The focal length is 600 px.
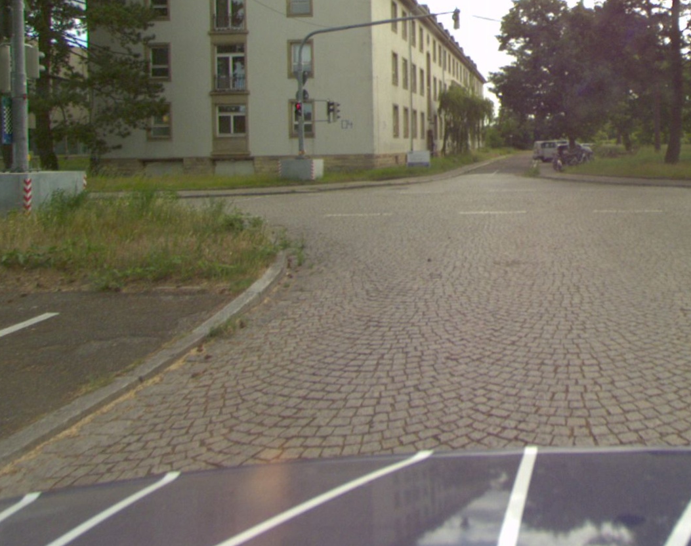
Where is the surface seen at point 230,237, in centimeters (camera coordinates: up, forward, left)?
(58, 993, 158)

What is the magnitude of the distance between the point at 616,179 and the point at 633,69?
5116 mm

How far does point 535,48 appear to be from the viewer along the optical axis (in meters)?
40.8

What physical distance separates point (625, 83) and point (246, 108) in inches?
1022

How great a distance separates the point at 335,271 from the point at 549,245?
331cm

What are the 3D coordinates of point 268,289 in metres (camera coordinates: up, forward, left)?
(-0.15, 7.43, 0.76)

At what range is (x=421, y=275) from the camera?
7.80 meters

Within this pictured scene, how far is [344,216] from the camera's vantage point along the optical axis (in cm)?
1457

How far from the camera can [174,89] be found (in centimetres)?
3788

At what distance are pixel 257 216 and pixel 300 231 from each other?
124 inches

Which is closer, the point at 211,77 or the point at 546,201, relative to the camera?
the point at 546,201

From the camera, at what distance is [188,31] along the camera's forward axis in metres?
36.9

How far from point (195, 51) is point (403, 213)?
27081 millimetres

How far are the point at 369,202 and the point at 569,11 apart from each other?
2896cm

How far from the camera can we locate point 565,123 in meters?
39.7

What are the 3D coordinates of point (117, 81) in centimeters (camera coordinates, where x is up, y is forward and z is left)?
(1132, 3881, 1262)

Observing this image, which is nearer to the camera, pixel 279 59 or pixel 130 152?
pixel 279 59

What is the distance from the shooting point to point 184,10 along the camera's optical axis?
36.7 m

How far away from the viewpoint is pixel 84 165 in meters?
48.3

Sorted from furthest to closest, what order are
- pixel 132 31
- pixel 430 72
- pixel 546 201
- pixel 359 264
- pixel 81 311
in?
pixel 430 72 > pixel 132 31 > pixel 546 201 > pixel 359 264 > pixel 81 311

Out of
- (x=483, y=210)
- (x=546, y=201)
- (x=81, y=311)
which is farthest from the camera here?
(x=546, y=201)

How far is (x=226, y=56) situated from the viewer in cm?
3665

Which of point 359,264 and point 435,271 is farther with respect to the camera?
point 359,264
